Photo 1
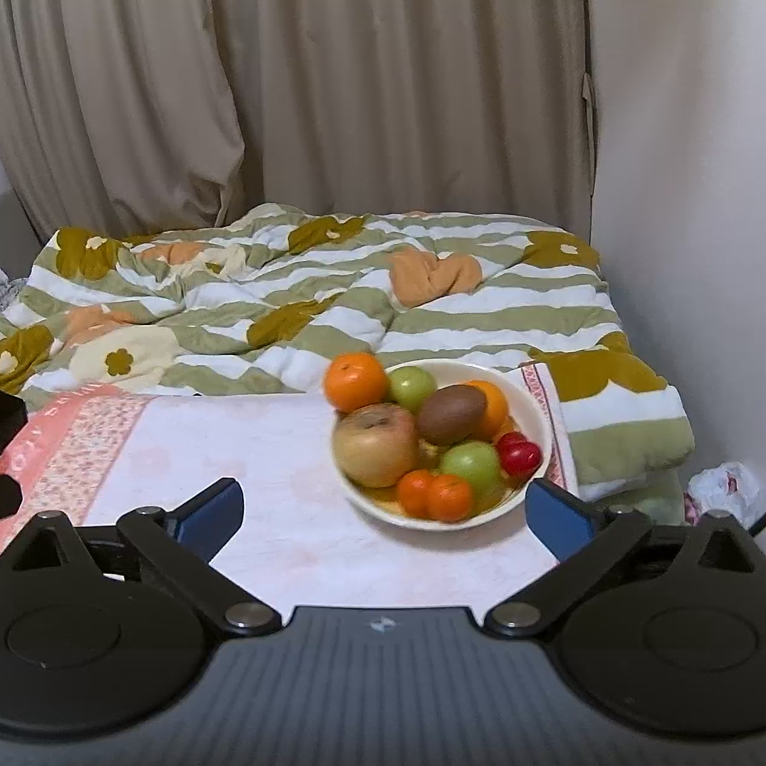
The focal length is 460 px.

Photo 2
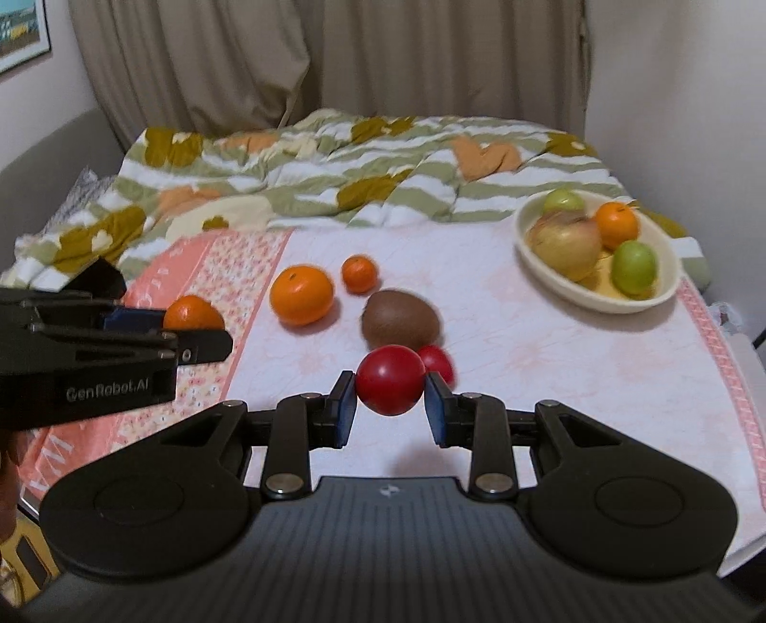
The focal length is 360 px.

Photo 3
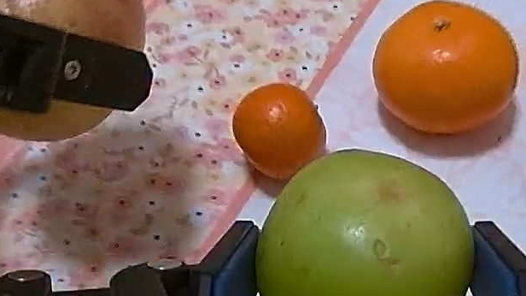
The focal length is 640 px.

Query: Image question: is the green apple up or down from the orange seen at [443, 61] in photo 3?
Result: down
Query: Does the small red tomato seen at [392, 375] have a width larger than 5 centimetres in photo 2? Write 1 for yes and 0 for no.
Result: 0
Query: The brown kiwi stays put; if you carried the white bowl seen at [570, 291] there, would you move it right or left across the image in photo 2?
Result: left
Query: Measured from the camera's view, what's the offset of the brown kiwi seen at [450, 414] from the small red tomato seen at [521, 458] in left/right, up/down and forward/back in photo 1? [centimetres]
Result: left 5.8 centimetres, up 3.6 centimetres, forward 0.5 centimetres
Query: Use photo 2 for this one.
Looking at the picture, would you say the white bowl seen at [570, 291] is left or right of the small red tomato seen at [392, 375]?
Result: right
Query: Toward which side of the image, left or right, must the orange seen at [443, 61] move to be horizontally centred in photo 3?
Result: left
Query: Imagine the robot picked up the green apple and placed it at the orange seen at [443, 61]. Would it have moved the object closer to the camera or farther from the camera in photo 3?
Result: farther
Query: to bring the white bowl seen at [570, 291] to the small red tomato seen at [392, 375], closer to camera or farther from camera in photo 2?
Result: closer
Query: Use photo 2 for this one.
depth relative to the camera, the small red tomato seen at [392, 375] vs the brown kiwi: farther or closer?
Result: closer
